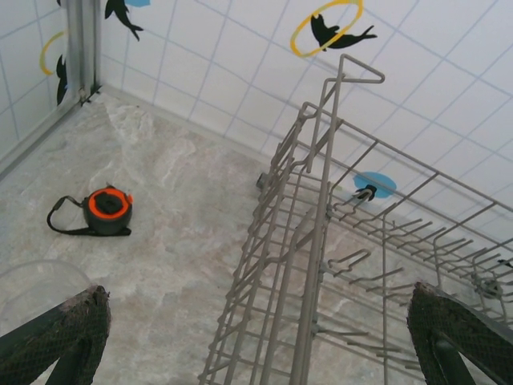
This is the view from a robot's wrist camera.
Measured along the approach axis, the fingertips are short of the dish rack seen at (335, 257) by thirty-four centimetres.
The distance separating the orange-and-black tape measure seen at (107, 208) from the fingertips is thirty-three centimetres.
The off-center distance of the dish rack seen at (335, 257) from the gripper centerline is thirteen centimetres to the right.
